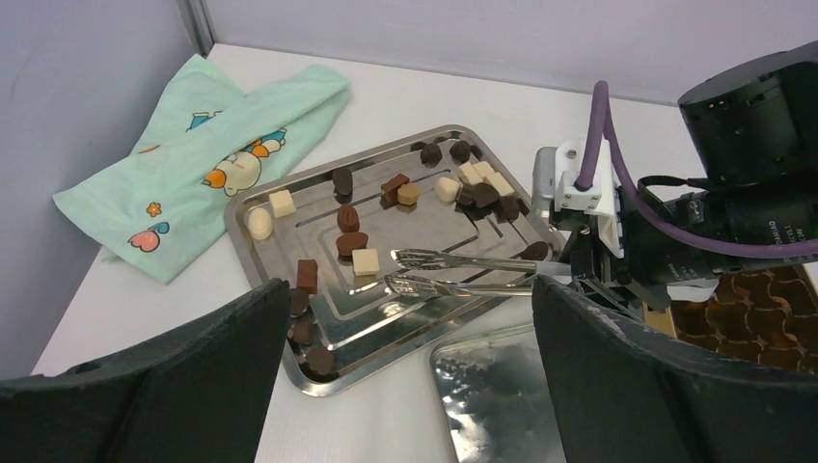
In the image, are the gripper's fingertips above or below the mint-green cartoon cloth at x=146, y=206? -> The gripper's fingertips appear below the mint-green cartoon cloth at x=146, y=206 in the image.
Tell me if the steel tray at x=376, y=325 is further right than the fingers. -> no
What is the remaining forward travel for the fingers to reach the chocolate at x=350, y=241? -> Looks like 20.7cm.
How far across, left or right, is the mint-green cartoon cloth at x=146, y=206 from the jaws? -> Close to 28.4cm left.
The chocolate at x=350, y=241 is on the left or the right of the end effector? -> For the chocolate at x=350, y=241, it's left.
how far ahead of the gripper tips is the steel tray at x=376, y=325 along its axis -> 11.8cm or so.
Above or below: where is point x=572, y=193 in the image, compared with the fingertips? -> In the image, point x=572, y=193 is above the fingertips.
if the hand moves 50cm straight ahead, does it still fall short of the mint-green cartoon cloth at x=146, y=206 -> no
